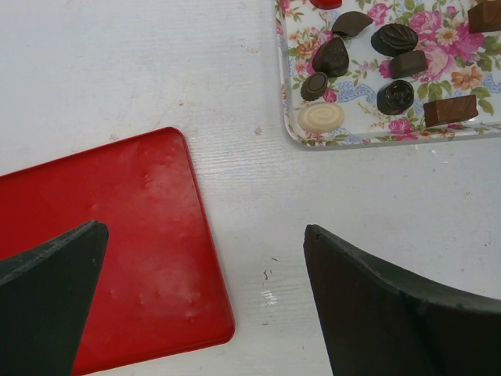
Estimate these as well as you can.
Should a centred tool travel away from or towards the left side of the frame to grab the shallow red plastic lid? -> Towards.
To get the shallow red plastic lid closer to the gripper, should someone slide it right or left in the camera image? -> Right.
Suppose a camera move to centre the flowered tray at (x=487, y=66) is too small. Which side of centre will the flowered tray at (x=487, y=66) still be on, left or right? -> Right.
